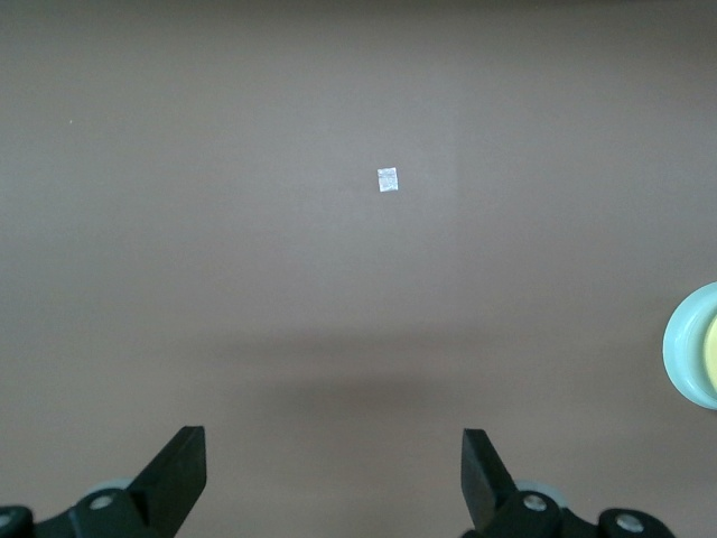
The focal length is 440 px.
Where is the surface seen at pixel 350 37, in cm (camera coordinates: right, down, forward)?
(-1.5, -30.4, 55.5)

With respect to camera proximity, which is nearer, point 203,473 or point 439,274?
point 203,473

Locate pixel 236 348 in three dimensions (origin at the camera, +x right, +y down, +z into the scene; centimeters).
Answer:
(-16.8, 10.0, 58.4)

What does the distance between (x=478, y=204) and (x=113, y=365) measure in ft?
1.763

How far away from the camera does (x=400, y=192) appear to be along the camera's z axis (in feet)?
1.868

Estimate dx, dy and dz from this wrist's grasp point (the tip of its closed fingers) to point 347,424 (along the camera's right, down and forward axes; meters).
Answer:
(-0.009, 0.143, 0.427)

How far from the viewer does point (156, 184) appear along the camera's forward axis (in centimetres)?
56.9

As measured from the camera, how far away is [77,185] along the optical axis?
569 mm

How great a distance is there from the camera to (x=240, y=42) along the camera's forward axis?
1.821 ft

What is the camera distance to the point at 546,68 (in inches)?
21.96

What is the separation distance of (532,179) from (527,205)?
34mm

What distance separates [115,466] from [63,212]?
354 millimetres

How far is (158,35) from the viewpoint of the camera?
0.555 meters

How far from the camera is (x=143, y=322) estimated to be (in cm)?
58.2

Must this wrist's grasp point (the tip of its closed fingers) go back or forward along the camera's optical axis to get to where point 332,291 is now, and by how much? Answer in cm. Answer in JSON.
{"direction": "forward", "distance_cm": 41.5}

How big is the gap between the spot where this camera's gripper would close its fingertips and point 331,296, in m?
0.417

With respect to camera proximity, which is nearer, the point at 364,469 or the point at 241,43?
the point at 241,43

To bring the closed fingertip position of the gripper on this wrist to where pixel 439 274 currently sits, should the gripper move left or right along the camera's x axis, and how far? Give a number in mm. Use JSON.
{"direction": "right", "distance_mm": 113}

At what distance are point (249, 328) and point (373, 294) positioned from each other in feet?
0.568

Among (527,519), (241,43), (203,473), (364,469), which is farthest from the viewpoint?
(364,469)

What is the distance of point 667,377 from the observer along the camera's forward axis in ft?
1.926

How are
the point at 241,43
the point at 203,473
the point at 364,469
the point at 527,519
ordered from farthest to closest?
the point at 364,469 > the point at 241,43 > the point at 203,473 > the point at 527,519

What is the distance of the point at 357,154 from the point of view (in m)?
0.566

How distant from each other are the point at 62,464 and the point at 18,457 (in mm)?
60

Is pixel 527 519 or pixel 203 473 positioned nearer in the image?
pixel 527 519

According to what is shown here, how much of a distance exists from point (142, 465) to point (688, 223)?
0.810m

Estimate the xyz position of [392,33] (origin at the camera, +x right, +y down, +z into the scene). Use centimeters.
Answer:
(3.9, -30.9, 55.4)
